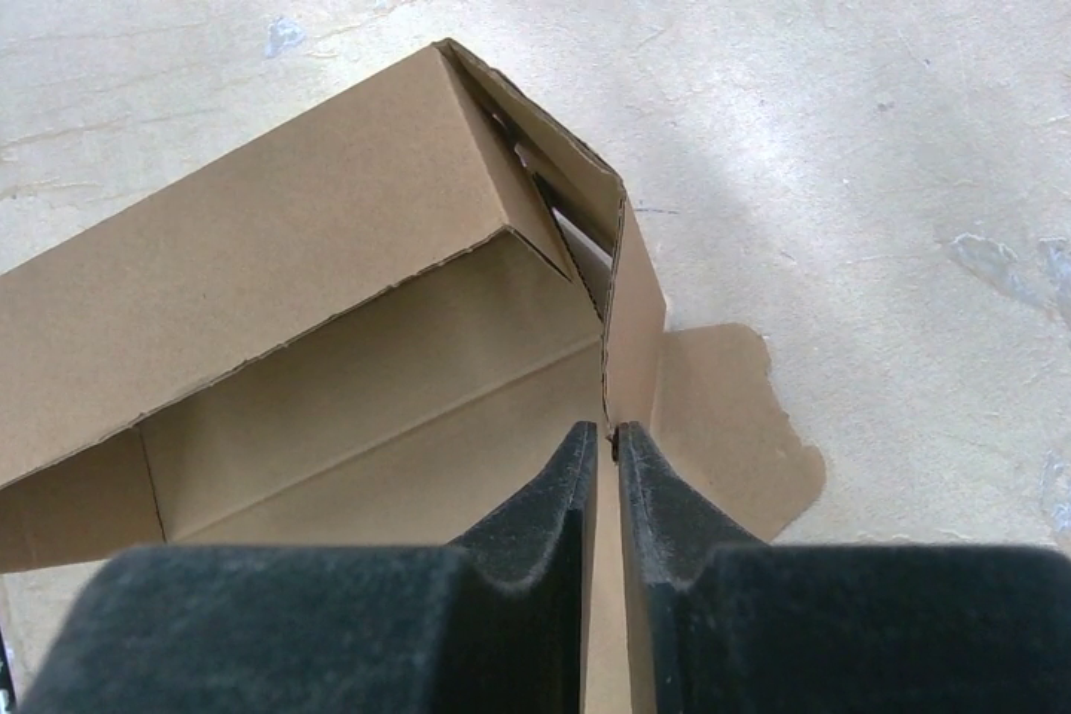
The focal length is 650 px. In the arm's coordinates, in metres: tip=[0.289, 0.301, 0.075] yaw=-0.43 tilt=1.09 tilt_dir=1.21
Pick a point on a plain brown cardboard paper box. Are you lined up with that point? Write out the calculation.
Plain brown cardboard paper box: at (323, 348)
Where the gripper would land if lowered vertically: (634, 450)
Error right in the image ≈ -0.111 m
Error up in the image ≈ 0.037 m
Image right, in the arm's axes = (cos(yaw), sin(yaw)) = (cos(-0.43), sin(-0.43)) = (0.909, -0.417)
Image up, in the arm's axes = (-sin(yaw), cos(yaw)) = (0.417, 0.909)
Move = error right * image right + error up * image up = -0.111 * (0.909, -0.417) + 0.037 * (0.417, 0.909) = (-0.085, 0.080) m
New position = tip + move = (0.289, 0.301) + (-0.085, 0.080) = (0.204, 0.381) m
Length of the move = sqrt((-0.085)^2 + 0.080^2) = 0.117 m
Lined up (within 0.02 m)? 0.117 >= 0.02, so no
